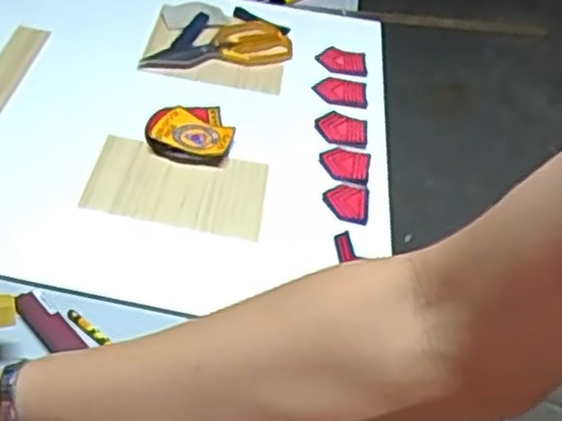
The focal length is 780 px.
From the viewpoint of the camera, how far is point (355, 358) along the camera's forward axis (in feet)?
1.182

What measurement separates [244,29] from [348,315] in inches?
33.23

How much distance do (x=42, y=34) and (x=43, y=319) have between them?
1.746 feet

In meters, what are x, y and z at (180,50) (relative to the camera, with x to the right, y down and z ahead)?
(-0.140, -0.223, 1.079)

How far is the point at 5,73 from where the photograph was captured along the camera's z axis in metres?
0.997

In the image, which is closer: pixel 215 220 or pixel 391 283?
pixel 391 283

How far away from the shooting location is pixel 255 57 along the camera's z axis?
110.6cm

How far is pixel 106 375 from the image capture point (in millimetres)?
383

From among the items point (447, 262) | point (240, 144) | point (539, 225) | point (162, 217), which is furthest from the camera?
point (240, 144)

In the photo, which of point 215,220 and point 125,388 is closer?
point 125,388

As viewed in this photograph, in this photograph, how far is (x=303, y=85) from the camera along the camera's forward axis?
1082 millimetres

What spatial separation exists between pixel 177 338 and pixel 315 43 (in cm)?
84.3

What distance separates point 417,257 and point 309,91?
72.6 cm

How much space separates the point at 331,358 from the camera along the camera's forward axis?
0.362 metres

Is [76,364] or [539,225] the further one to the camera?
[76,364]

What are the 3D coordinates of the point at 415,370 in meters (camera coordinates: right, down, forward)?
(0.058, 0.070, 0.356)

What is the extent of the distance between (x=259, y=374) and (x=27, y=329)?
381mm

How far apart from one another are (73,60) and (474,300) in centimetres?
91.1

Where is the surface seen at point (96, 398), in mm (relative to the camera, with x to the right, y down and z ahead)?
(-91, 93, 381)

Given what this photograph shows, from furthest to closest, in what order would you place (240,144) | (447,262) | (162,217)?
(240,144) > (162,217) > (447,262)

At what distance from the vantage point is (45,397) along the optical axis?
1.263 ft

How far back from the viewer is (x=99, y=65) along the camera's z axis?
113.5cm

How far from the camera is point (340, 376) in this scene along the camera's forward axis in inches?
14.22
